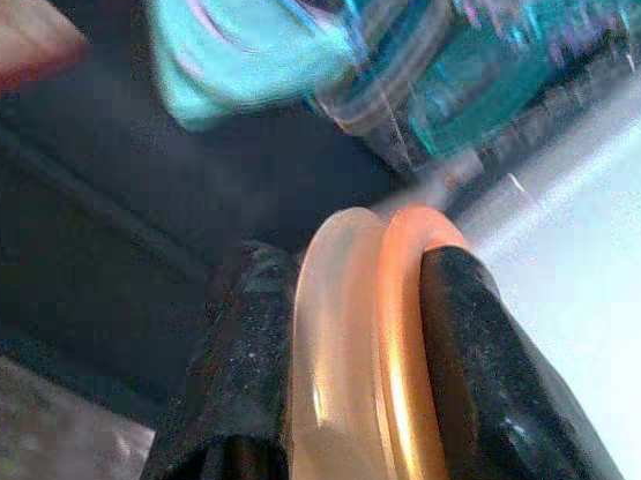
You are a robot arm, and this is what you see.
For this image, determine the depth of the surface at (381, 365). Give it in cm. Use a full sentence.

Seen from the camera, the surface at (381, 365) lies at a depth of 7.3 cm.

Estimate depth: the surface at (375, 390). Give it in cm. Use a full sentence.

Seen from the camera, the surface at (375, 390) lies at a depth of 7.2 cm.

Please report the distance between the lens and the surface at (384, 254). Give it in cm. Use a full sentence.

Along the camera's viewing axis, the surface at (384, 254) is 9.0 cm out.

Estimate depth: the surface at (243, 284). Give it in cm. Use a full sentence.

The distance between the lens and the surface at (243, 284) is 7.7 cm.

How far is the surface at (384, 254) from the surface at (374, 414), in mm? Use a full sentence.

The surface at (384, 254) and the surface at (374, 414) sit about 32 mm from each other.

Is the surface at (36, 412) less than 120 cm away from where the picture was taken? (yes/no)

yes

